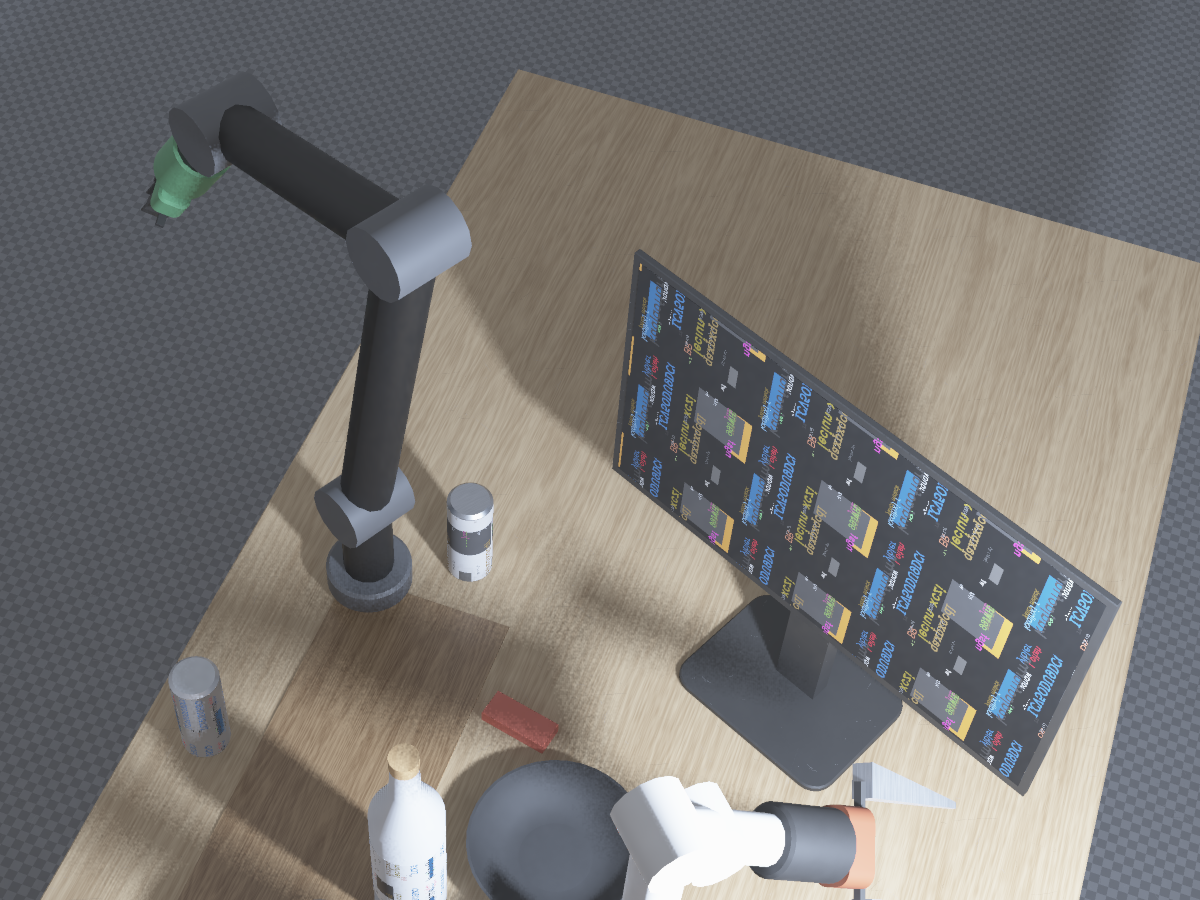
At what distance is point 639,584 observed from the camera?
228.5 cm

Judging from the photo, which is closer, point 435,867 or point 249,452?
point 435,867

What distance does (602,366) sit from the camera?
248.6 centimetres

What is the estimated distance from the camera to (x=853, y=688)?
2203 mm

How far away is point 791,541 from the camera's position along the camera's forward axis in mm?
2010

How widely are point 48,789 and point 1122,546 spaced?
175.2cm

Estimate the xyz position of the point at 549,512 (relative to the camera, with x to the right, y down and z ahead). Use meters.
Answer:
(-0.061, 0.076, 2.341)

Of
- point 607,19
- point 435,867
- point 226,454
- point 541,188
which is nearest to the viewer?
point 435,867

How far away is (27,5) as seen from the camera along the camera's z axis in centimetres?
424.0

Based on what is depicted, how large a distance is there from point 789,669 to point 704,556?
0.645 ft

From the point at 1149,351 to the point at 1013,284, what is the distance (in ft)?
0.661

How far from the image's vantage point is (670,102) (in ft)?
13.675

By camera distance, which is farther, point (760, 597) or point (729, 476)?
point (760, 597)

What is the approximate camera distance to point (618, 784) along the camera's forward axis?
207.5cm

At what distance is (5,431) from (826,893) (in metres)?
2.049

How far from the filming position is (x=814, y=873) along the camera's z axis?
1629 millimetres

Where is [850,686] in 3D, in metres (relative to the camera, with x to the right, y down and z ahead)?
(0.287, 0.271, 2.204)
